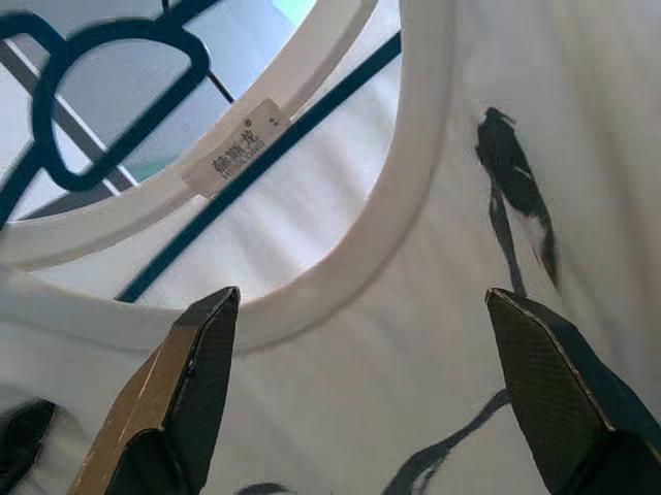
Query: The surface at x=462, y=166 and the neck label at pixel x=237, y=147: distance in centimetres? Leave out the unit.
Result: 12.6
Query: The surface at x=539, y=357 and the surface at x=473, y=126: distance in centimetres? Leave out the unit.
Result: 14.9
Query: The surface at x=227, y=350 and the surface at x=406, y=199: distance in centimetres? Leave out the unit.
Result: 15.0
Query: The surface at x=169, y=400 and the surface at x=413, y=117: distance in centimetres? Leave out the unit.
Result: 18.0
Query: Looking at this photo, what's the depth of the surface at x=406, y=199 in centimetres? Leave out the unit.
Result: 22.2
